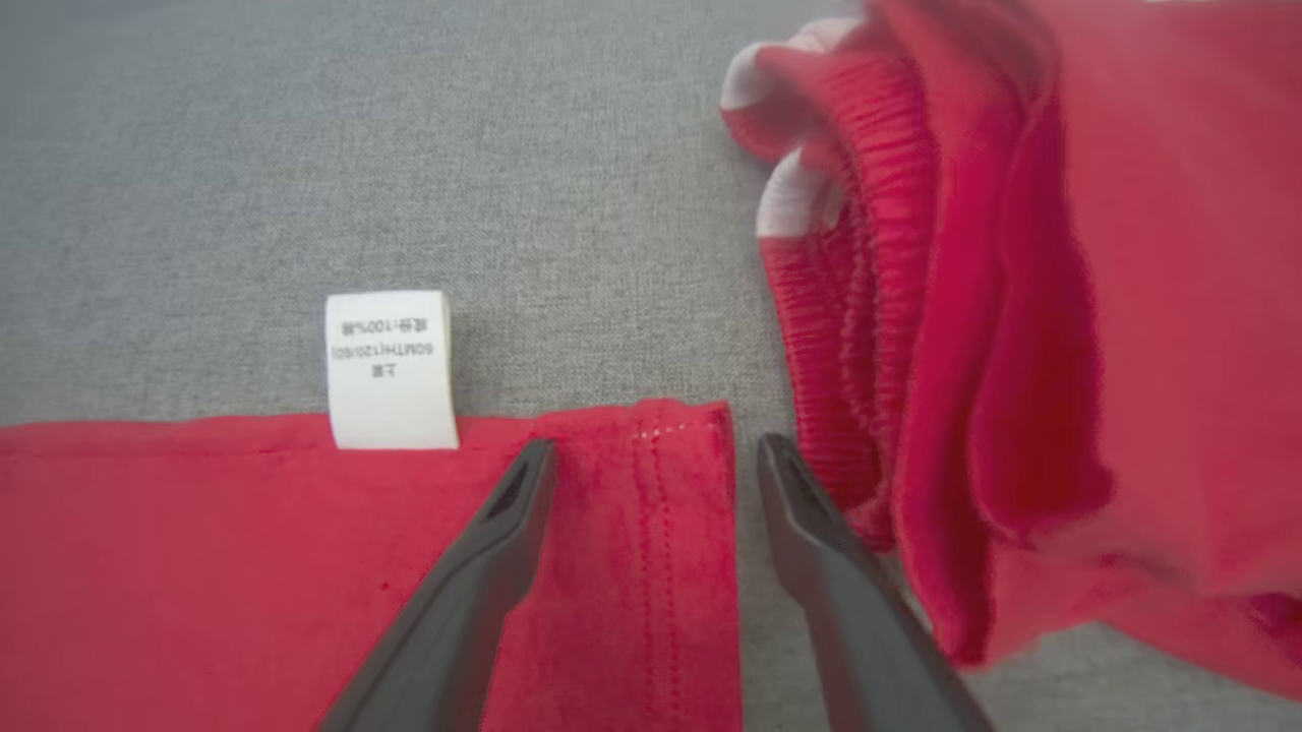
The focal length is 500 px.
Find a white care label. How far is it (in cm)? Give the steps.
Position in the image: (393, 371)
Opposite edges: (384, 291), (395, 449)
Size in the image = √((395 - 384)² + (449 - 291)²) = 158 px
Actual size ≈ 3.7 cm
Depth = focal length · actual size / size in the image = 500 · 3.7 / 158 = 11.7 cm
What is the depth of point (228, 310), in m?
0.137
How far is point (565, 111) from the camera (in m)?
0.156
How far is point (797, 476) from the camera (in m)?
0.092
